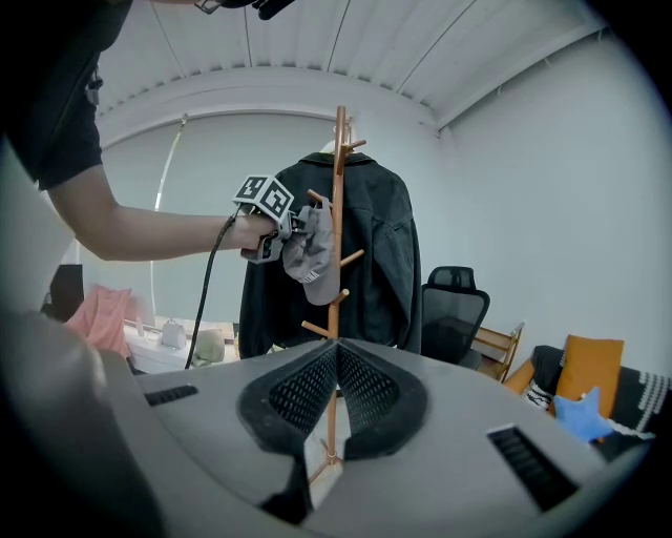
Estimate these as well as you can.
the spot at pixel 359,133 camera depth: 1130 millimetres.
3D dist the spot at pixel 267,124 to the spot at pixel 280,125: 135 millimetres.
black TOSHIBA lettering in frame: N.
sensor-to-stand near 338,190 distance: 453 millimetres.
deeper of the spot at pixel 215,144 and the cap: The spot at pixel 215,144.
